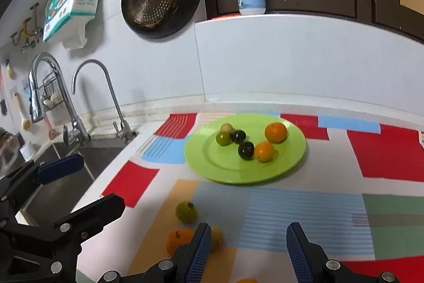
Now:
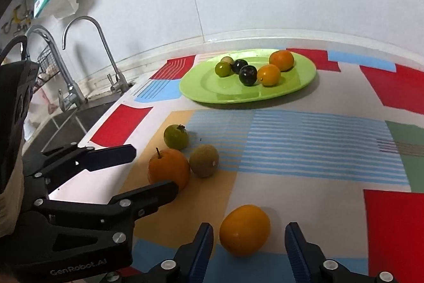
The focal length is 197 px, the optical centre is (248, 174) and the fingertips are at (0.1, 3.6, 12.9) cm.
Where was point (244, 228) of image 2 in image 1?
out of view
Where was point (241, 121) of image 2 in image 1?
[240, 198]
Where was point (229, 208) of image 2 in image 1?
[231, 281]
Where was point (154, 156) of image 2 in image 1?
[172, 235]
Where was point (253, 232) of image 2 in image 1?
out of view
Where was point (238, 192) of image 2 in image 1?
[238, 267]
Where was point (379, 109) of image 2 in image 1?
[358, 181]
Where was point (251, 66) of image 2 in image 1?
[249, 142]
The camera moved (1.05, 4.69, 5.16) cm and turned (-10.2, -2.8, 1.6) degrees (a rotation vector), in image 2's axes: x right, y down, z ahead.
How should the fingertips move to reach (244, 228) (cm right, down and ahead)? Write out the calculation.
Same point in image 1: out of view, so can't triangulate
Estimated depth ≈ 11.4 cm
Right of the camera = (x − centre x) × depth ÷ focal length = (244 − 248) × 11.4 ÷ 197 = -0.2 cm
Down from the camera = (y − centre y) × depth ÷ focal length = (228 − 174) × 11.4 ÷ 197 = 3.1 cm
Offset = (right, down, depth) − fingertips = (-0.2, 3.1, 11.4) − (0.1, 3.6, 12.9) = (-0.3, -0.5, -1.5) cm
Between the fingers? yes
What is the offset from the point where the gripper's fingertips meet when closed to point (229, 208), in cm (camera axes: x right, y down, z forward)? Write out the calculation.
Same point in image 1: (231, 281)
Lens distortion: too large to triangulate
Estimated depth ≈ 15.3 cm
Right of the camera = (x − centre x) × depth ÷ focal length = (229 − 248) × 15.3 ÷ 197 = -1.5 cm
Down from the camera = (y − centre y) × depth ÷ focal length = (208 − 174) × 15.3 ÷ 197 = 2.6 cm
Offset = (right, down, depth) − fingertips = (-1.5, 2.6, 15.3) − (0.1, 3.6, 12.9) = (-1.6, -1.0, 2.4) cm
Between the fingers? no
